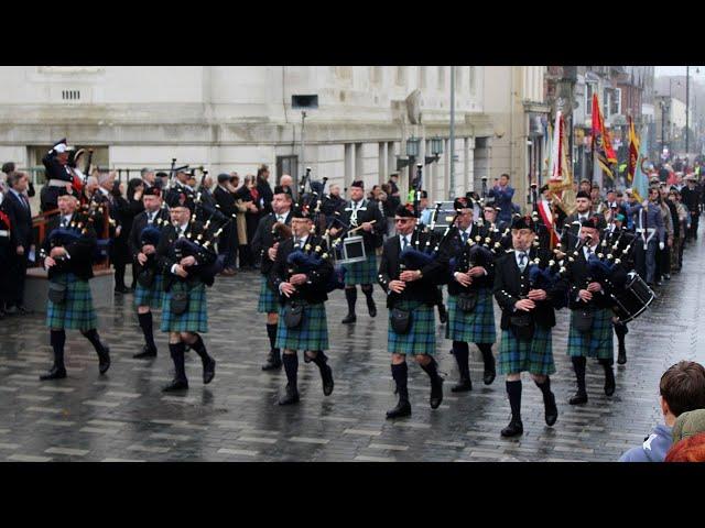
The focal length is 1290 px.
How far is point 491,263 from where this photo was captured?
36.8ft

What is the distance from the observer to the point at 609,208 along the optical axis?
55.3ft

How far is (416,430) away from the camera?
9461 millimetres

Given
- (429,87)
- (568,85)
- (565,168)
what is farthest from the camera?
(568,85)

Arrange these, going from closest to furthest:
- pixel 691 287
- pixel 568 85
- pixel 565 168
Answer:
pixel 565 168
pixel 691 287
pixel 568 85

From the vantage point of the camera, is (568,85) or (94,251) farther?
(568,85)

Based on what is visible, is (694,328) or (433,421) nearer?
(433,421)

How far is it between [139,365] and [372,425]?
10.3 feet

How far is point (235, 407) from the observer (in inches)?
402

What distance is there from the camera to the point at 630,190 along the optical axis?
22.0 meters

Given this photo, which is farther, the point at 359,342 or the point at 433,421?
the point at 359,342

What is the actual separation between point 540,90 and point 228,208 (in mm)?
36053

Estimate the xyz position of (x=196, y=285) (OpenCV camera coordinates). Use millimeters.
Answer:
(-1314, 181, 10875)

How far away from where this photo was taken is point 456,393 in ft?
35.9

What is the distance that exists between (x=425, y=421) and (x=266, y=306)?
2855 mm

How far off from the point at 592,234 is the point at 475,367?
1.83 metres

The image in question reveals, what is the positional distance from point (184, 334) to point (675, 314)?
8084mm

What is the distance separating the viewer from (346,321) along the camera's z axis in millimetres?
14891

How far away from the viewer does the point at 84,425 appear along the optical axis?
9.46m

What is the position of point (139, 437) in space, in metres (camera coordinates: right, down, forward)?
(-1.51, 1.23, 9.12)

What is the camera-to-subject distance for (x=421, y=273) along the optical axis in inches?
390

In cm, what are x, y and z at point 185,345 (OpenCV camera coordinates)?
(-153, 75, 1180)

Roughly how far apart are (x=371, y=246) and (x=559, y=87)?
43.5m
